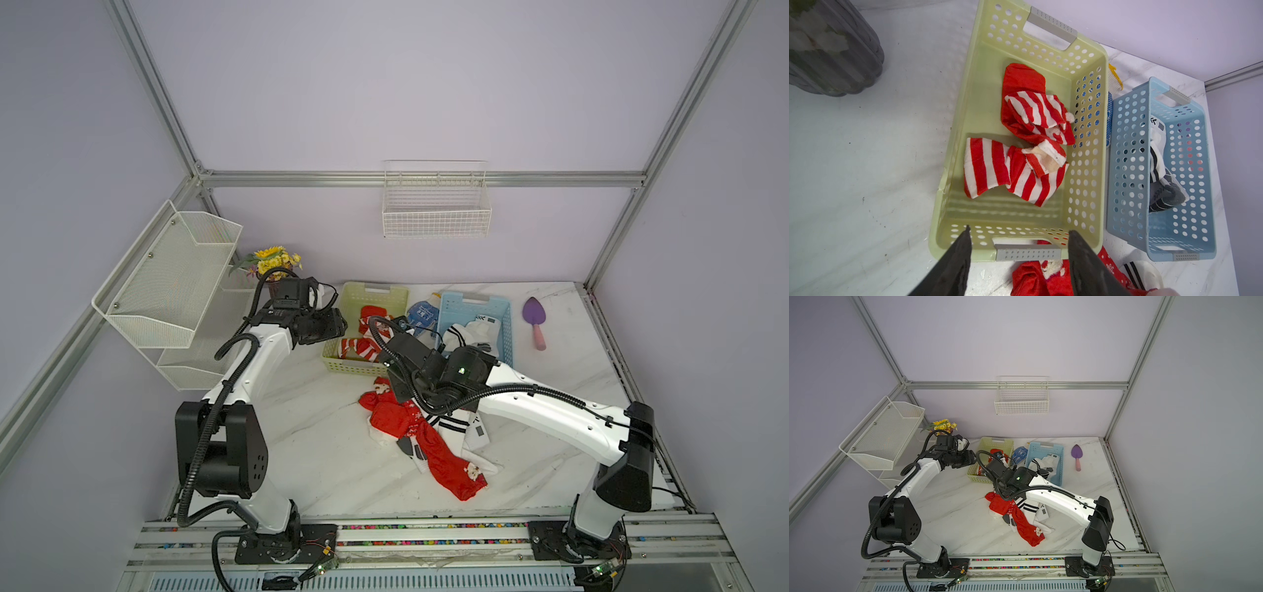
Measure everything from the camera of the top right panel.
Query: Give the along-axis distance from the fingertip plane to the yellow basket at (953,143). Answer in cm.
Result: ~8.8 cm
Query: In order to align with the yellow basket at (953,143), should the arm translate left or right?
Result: Left
